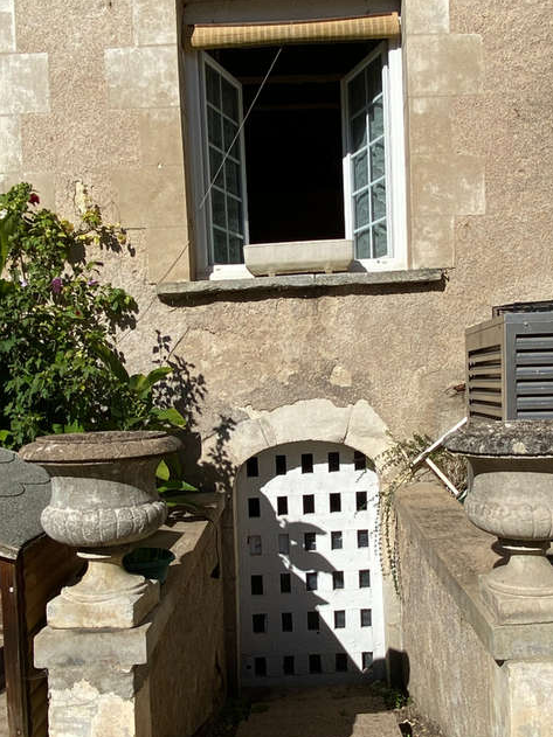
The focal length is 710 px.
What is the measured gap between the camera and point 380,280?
16.8 ft

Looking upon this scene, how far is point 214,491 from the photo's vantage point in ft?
17.1

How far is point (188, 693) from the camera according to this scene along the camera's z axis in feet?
12.8

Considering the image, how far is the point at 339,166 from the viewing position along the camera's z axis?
11.0 m

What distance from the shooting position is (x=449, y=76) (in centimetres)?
515

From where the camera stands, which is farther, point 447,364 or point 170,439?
point 447,364

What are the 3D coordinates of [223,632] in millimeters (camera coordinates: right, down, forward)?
(-393, 1973, 5249)

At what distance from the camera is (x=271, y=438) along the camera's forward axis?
5215 mm

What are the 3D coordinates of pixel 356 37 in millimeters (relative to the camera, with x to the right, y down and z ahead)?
(585, -2413, 5342)

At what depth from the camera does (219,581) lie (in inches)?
201

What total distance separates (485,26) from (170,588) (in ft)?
14.4

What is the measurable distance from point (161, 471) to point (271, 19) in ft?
11.3

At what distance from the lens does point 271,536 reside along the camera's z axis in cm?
546

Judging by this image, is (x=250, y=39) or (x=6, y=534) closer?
(x=6, y=534)

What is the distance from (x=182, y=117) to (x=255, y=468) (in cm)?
265

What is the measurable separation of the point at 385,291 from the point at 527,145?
1.45 metres

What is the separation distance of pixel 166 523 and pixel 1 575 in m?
1.71

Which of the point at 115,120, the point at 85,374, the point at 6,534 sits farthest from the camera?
the point at 115,120

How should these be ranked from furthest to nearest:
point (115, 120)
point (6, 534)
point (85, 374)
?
point (115, 120) → point (85, 374) → point (6, 534)

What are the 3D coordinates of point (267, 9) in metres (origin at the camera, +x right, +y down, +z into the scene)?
(-0.06, -2.65, 5.44)

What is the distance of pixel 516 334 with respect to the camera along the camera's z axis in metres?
3.91

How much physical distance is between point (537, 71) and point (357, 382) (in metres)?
2.54

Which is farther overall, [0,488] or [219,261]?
[219,261]
